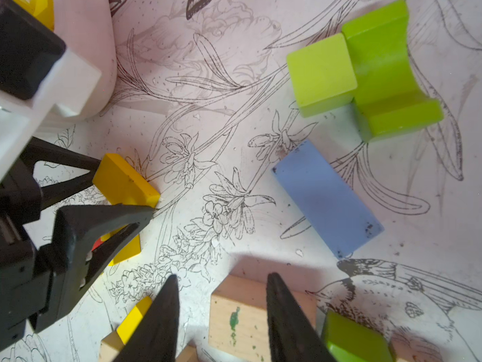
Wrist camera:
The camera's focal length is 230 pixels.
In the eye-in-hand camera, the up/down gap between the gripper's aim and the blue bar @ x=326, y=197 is 1.0 cm up.
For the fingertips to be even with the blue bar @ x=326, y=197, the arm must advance 4.6 cm.
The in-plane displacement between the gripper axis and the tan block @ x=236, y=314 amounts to 0.8 cm right and 4.8 cm down.
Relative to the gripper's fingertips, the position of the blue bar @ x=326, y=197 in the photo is higher.
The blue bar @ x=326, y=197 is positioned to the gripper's right.
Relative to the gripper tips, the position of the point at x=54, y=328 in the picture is lower.
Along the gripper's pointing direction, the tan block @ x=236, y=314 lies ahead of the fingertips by 1.9 cm.
